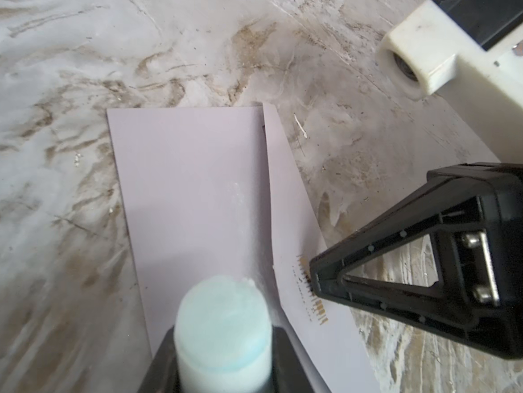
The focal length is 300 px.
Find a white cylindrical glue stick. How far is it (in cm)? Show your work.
Pixel: (223, 326)
Endpoints: (176, 354), (271, 352)
Apparent span = sqrt((271 - 176)^2 + (354 - 352)^2) = 95 px
True span ≈ 2.1 cm
Distance from the camera = focal length * true span / apparent span = 300 * 2.1 / 95 = 6.6 cm
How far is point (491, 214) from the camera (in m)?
0.114
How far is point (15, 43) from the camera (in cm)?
15.0
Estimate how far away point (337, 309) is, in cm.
16.9
